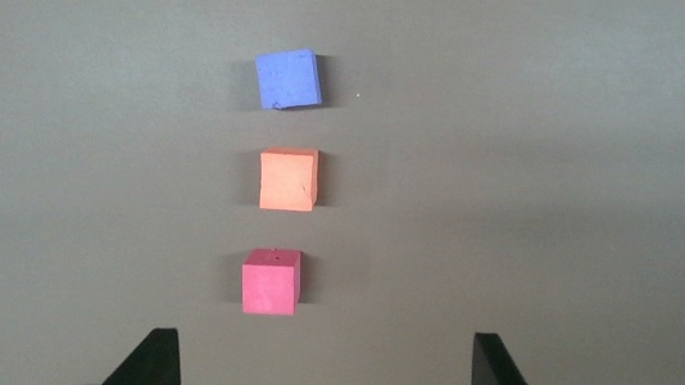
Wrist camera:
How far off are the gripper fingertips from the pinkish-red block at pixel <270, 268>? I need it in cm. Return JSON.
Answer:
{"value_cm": 41.9}
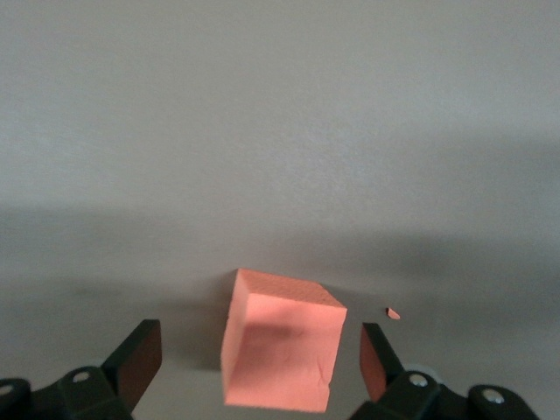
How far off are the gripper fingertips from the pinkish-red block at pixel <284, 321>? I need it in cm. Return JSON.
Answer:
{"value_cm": 1.6}
